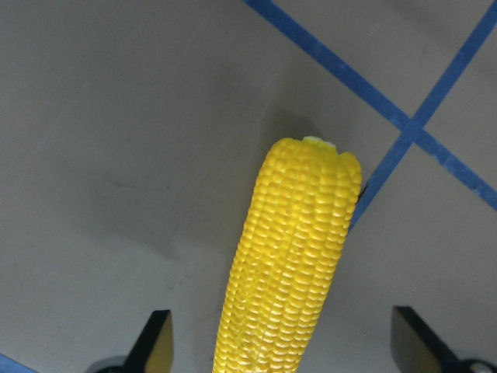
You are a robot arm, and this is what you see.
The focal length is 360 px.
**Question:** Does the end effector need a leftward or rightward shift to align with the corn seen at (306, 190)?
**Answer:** right

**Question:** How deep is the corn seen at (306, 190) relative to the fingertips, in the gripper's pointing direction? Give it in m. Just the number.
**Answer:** 0.006

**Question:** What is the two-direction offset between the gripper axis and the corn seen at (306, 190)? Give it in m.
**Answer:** right: 0.013; up: 0.056

